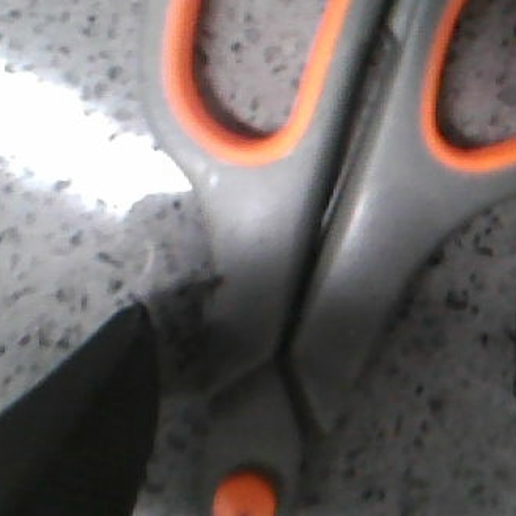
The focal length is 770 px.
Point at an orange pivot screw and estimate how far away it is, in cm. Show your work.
Location: (241, 502)
Endpoints: (213, 504), (277, 504)
Size in pixels = 277 - 213 = 64 px
Physical size: about 1.0 cm
Depth = focal length * physical size / size in pixels = 770 * 1.0 / 64 = 12.0 cm
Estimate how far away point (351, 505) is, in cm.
13.3
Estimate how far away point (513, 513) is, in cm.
13.4
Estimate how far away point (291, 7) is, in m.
0.122
